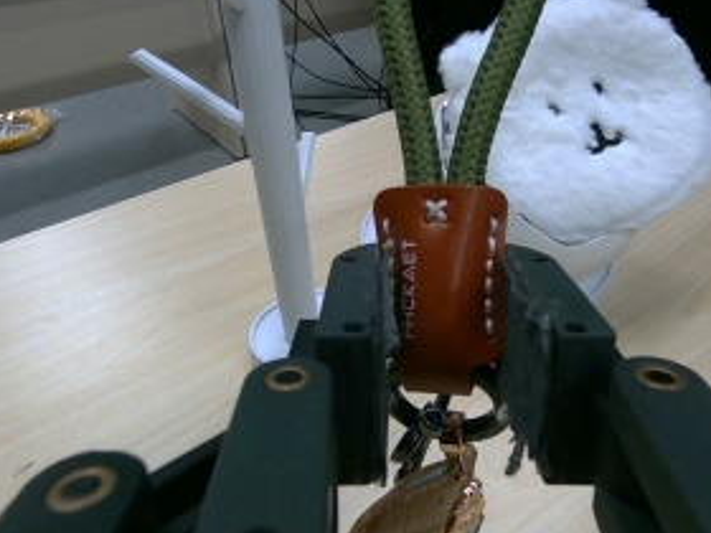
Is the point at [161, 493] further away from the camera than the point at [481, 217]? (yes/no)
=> No
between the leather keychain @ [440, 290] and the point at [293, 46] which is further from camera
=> That would be the point at [293, 46].
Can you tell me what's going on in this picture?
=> A dark gripper holds a keychain with a cord loop above a light wooden table, with a white post and a fluffy white plush face behind it.
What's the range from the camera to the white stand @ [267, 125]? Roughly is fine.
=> Approximately 22 cm.
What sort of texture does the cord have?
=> The cord has a braided, woven texture.
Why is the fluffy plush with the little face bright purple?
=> It isn't purple; the fluffy plush is white.
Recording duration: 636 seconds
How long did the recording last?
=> 636 seconds
